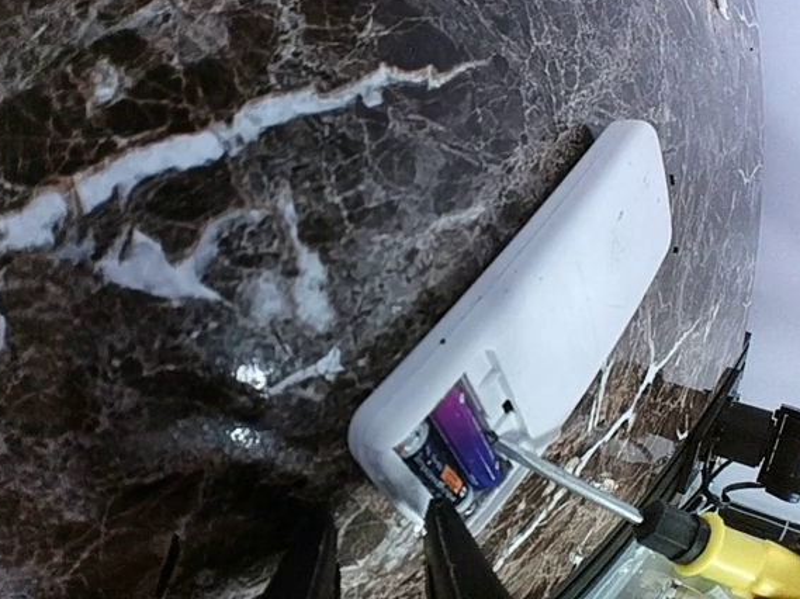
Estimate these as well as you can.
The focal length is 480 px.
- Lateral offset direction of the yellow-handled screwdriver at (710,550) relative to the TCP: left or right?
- right
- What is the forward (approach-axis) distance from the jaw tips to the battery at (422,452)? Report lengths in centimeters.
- around 0.9 centimeters
